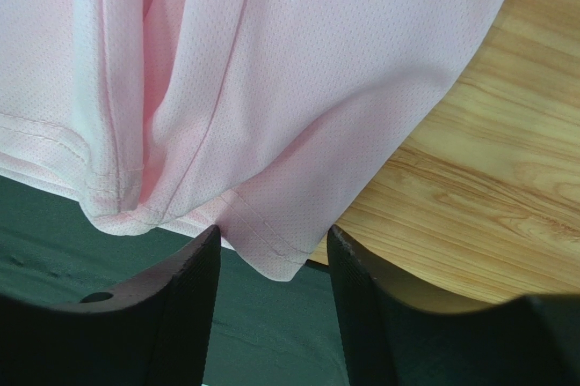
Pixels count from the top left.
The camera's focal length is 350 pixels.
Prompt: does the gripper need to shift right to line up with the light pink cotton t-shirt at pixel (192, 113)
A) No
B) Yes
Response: A

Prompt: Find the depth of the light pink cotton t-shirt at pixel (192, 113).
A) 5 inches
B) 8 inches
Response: A

